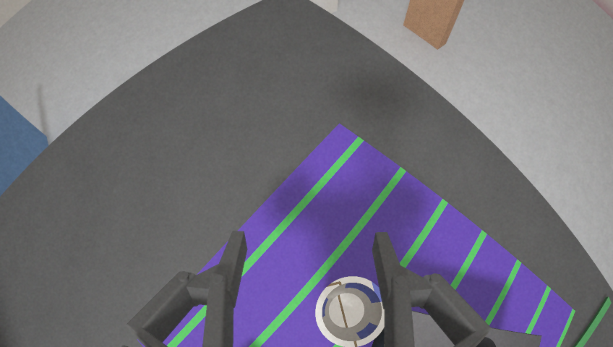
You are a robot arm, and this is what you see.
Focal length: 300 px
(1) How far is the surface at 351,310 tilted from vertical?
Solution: 90 degrees
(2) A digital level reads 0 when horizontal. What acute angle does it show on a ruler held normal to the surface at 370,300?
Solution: 12 degrees
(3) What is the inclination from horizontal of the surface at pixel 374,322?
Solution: 80 degrees
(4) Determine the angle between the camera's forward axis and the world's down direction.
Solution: 24 degrees
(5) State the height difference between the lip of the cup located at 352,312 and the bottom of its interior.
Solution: 0.036 m
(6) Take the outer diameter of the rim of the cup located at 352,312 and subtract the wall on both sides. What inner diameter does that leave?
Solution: 0.045 m
